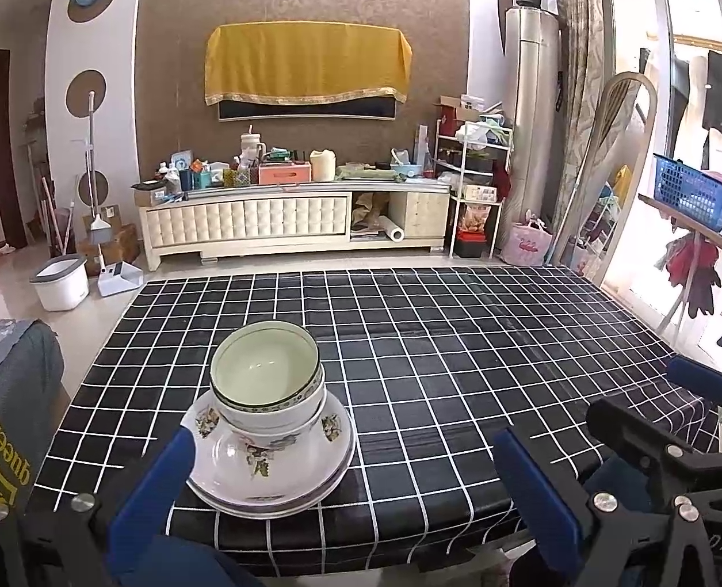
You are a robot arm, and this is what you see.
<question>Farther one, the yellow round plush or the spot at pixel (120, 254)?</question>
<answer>I don't see the yellow round plush anywhere in the frame.</answer>
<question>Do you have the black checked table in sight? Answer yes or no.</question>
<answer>yes</answer>
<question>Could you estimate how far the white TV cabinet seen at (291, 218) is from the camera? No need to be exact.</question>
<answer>1.8 metres</answer>
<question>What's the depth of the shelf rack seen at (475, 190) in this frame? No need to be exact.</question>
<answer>1.9 metres</answer>
